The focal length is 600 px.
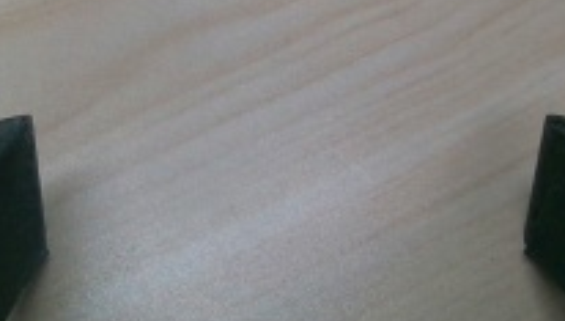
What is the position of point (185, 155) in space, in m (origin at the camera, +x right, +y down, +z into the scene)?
(-0.020, -0.001, 0.123)

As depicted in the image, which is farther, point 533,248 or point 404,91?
point 404,91

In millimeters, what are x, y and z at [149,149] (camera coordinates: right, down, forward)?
(-28, -2, 122)

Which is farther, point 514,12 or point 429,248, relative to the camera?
point 514,12

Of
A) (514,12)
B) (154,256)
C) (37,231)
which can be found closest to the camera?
(37,231)

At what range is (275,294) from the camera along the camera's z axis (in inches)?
4.53

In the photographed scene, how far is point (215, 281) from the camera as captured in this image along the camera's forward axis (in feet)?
0.376

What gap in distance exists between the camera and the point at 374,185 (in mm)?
125

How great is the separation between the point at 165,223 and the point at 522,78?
0.085 meters

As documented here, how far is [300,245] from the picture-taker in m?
0.119

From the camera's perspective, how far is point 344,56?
13.4cm

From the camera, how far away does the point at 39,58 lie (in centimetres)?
12.6

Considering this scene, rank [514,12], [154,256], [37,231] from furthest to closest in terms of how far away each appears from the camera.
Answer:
[514,12]
[154,256]
[37,231]

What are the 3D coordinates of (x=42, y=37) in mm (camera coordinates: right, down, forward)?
(-54, -28, 128)

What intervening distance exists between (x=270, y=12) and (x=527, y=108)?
6.1 centimetres

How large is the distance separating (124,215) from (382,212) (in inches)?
2.02

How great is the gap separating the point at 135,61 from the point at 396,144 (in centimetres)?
5.9

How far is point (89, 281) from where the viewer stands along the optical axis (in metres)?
0.112

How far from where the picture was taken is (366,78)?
133mm

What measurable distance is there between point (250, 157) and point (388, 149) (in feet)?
0.095

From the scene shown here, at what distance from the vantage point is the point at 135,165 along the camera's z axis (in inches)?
4.75

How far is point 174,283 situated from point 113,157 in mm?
29

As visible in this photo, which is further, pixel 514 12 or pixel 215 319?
pixel 514 12
